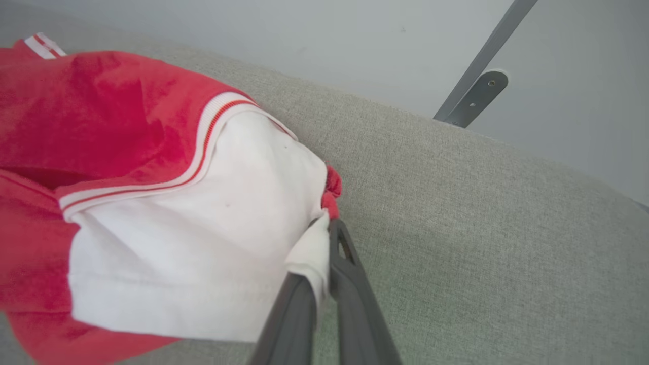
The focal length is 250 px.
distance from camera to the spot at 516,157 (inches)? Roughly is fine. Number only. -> 8
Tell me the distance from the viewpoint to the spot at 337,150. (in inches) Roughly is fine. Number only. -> 8
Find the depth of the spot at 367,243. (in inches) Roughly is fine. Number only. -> 7
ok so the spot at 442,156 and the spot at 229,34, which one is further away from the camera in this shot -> spot at 229,34
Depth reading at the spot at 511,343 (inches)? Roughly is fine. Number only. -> 6
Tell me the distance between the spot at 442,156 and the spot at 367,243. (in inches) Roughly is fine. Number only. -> 4
